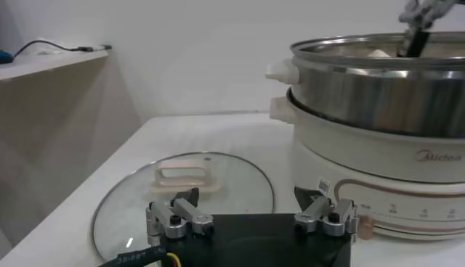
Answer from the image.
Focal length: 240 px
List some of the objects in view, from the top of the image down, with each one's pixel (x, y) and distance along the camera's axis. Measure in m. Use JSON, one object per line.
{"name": "metal steamer pot", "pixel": [359, 81], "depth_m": 0.235}
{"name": "glass pot lid", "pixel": [227, 183], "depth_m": 0.418}
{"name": "white electric cooker", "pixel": [407, 187], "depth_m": 0.254}

